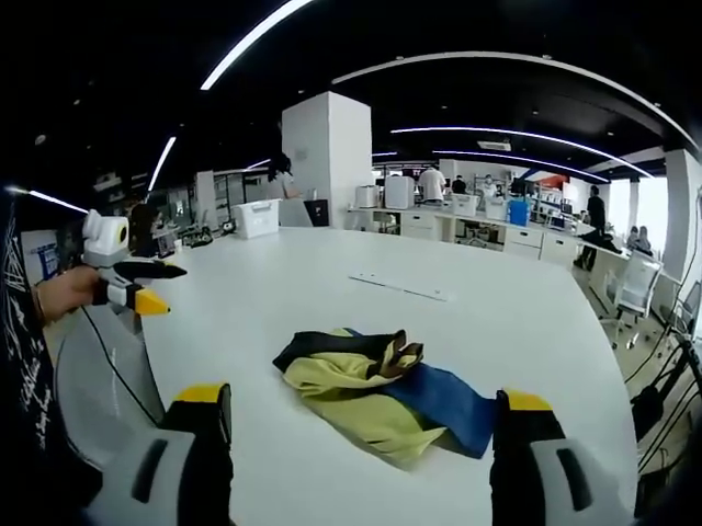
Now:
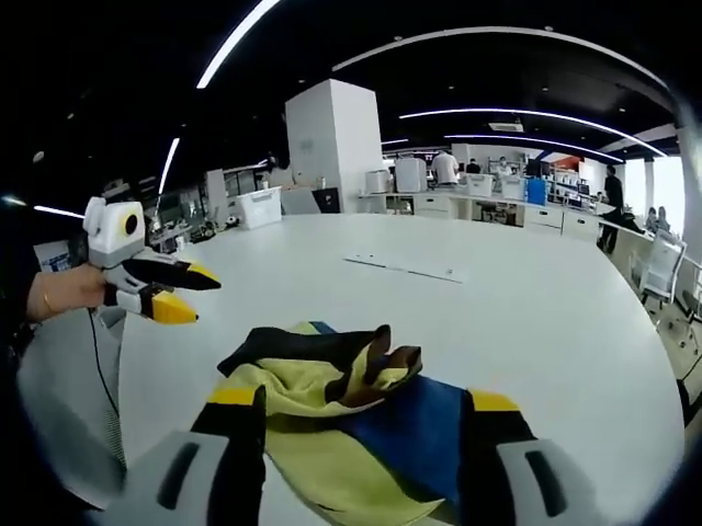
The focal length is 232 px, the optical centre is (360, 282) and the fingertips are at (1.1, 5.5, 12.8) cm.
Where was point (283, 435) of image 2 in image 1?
[335, 402]
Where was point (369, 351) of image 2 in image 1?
[393, 345]
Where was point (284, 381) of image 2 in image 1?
[339, 366]
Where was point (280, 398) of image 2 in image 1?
[339, 376]
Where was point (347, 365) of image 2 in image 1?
[379, 354]
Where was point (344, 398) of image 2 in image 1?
[380, 374]
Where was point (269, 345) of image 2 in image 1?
[317, 344]
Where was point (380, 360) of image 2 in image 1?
[400, 350]
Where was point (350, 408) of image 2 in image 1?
[387, 379]
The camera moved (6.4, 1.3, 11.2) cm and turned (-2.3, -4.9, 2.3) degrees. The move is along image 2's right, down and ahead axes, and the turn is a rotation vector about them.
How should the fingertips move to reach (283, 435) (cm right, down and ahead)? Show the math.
Match in image 1: (335, 402)
Lens distortion: too large to triangulate
Depth ≈ 15.2 cm
Right of the camera ≈ -6.3 cm
Down from the camera ≈ 12.5 cm
From the fingertips = (right, down, depth) − fingertips = (-6.3, 12.5, 15.2) − (1.1, 5.5, 12.8) = (-7.4, 7.0, 2.4) cm
Is that point where the fingertips would close? no
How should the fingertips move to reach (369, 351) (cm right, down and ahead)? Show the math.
Match in image 1: (393, 345)
Lens distortion: small
Corrected for the turn = (393, 345) rotated by (2.3, 4.9, -2.3) degrees = (415, 334)
Disparity in x = 415 − 369 = 46 px
Pixels from centre = 415 − 360 = 55 px
Depth = (focal length × move right − pixels from centre × move ahead) / disparity = (232 × 6.4 − 55 × 11.2) / 46 = (1484.8 − 616) / 46 = 868.8 / 46 = 18.9 cm
Right of the camera = (x − centre x) × depth / focal length = (369 − 360) × 18.9 / 232 = 0.7 cm
Down from the camera = (y − centre y) × depth / focal length = (351 − 282) × 18.9 / 232 = 5.6 cm
From the fingertips = (right, down, depth) − fingertips = (0.7, 5.6, 18.9) − (1.1, 5.5, 12.8) = (-0.4, 0.1, 6.1) cm
Is that point where the fingertips would close? no
